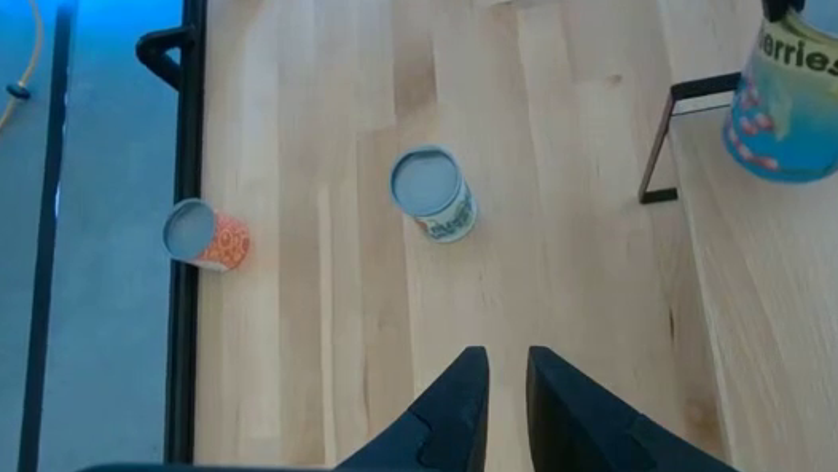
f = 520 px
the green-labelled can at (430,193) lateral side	Left.
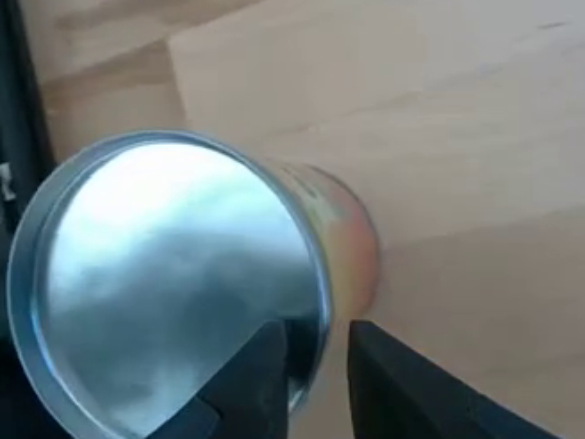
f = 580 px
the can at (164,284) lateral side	Left.
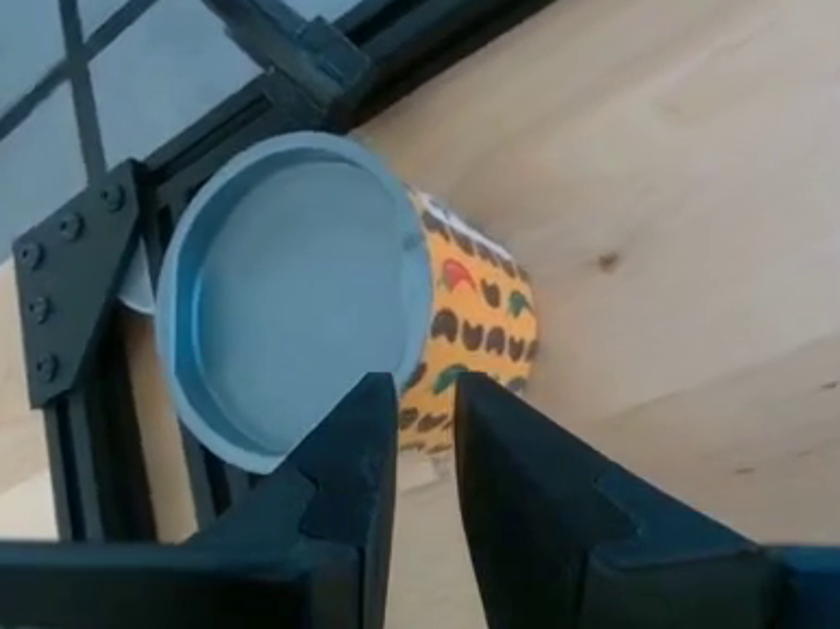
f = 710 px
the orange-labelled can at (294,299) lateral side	Left.
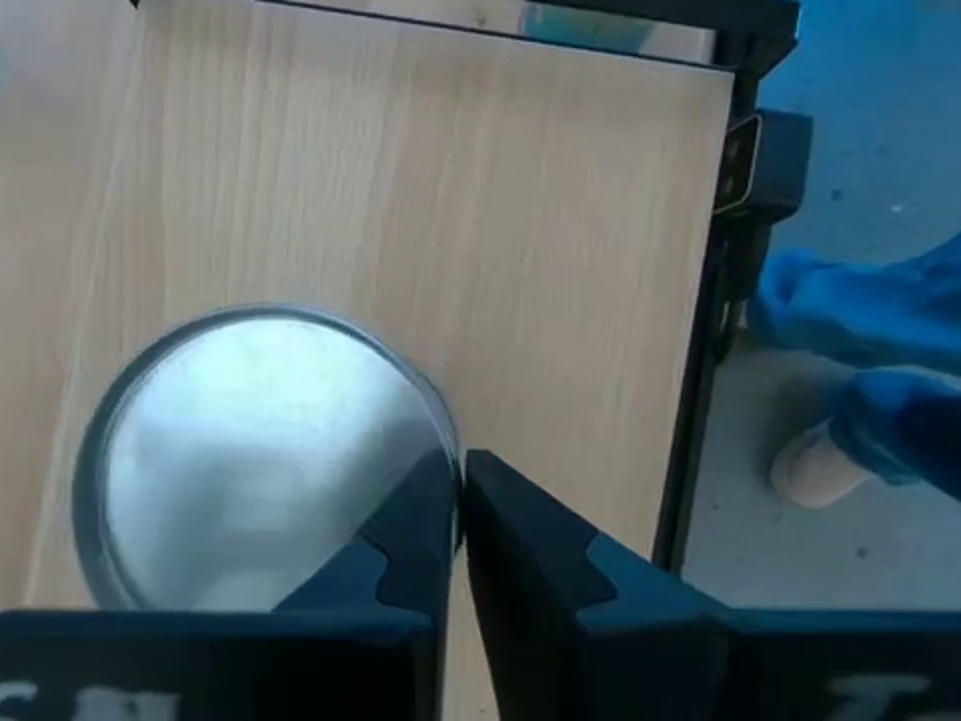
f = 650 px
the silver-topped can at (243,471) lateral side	Left.
